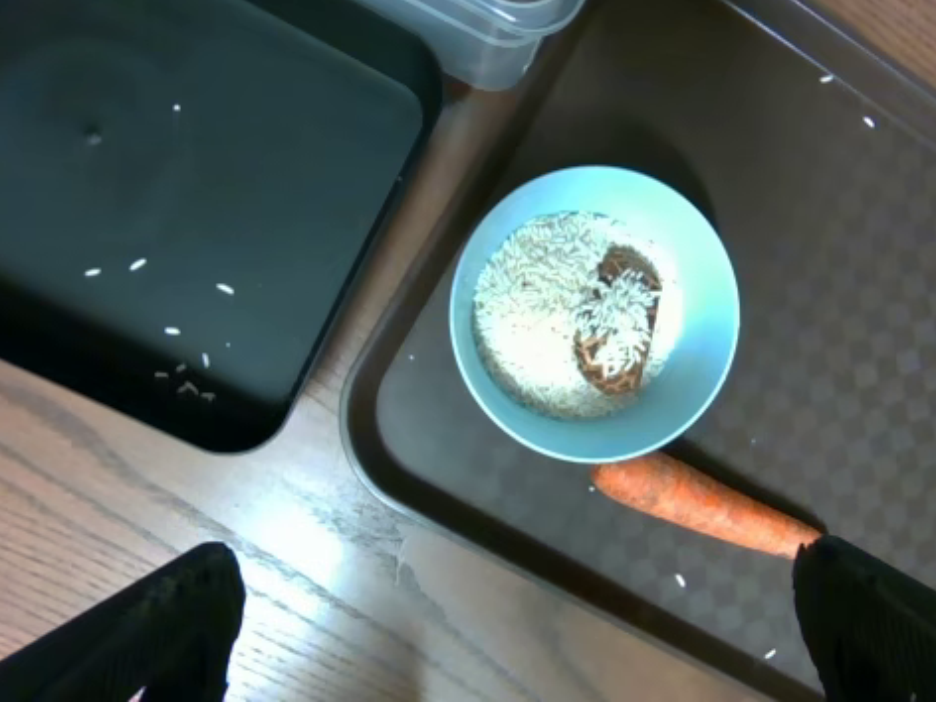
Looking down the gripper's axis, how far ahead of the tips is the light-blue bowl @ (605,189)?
21.1 centimeters

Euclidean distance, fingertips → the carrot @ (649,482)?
20.1 centimeters

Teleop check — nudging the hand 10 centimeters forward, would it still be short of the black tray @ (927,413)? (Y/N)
Y

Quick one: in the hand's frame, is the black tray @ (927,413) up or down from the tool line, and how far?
down: 10.6 centimeters

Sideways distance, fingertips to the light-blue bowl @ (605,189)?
right: 3.7 centimeters

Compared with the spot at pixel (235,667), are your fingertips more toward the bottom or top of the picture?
top

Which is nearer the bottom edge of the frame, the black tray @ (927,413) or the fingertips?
the fingertips

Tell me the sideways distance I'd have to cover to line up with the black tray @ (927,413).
right: 21.2 centimeters

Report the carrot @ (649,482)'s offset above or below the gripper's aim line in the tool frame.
down: 10.8 centimeters

